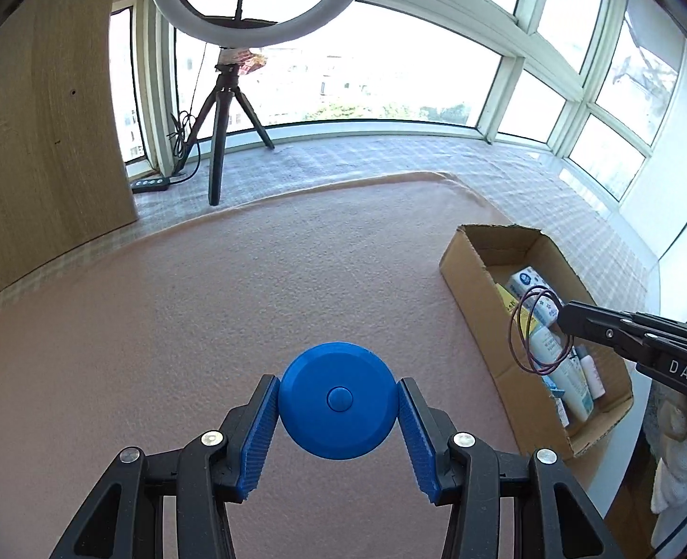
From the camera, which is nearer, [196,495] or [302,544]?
[196,495]

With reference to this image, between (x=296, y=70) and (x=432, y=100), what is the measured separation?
39.3 cm

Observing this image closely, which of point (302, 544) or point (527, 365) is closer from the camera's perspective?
point (302, 544)

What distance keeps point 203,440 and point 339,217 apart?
1.087 ft

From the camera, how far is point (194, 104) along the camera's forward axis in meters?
0.354

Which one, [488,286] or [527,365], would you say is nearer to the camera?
[527,365]

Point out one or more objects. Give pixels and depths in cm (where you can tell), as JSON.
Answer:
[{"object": "cord", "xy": [511, 332]}, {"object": "pink blanket", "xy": [195, 314], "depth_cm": 24.9}, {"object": "blue round case", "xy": [337, 399], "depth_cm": 10.7}]

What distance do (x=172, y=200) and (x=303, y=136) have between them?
0.929 feet

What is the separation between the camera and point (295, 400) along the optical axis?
0.346ft

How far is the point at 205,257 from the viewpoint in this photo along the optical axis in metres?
0.295

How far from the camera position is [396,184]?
45.4cm

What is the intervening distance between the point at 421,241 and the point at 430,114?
538 mm

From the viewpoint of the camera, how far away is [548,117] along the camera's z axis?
37.70 inches

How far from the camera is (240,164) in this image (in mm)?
442

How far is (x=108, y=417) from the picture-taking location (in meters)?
0.166

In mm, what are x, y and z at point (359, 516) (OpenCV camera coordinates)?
(12, 169, 159)

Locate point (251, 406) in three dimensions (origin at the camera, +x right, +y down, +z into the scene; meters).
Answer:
(-0.032, 0.043, 0.090)

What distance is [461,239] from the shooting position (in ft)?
0.935
